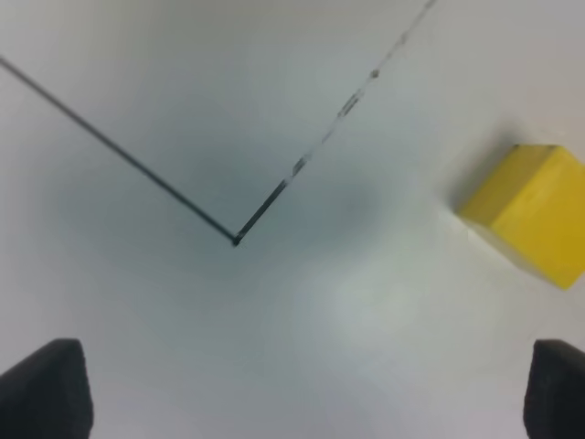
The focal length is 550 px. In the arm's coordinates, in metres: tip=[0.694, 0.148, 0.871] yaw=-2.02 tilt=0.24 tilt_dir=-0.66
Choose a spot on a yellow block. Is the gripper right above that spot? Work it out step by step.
Yellow block: at (530, 210)
Spot straight below the gripper: (288, 235)
Offset right in the image ≈ 0.099 m
Offset up in the image ≈ 0.016 m
Image right, in the arm's axes = (cos(yaw), sin(yaw)) = (cos(-2.02), sin(-2.02)) = (-0.434, -0.901)
Image up, in the arm's axes = (-sin(yaw), cos(yaw)) = (0.901, -0.434)
Move = offset right · image right + offset up · image up = 0.099 · (-0.434, -0.901) + 0.016 · (0.901, -0.434) = (-0.029, -0.096) m
Goal = tip + move = (0.694, 0.148) + (-0.029, -0.096) = (0.665, 0.052) m
Distance to move = √((-0.029)² + (-0.096)²) = 0.100 m
Lined up (within 0.02 m)? 0.100 ≥ 0.02, so no
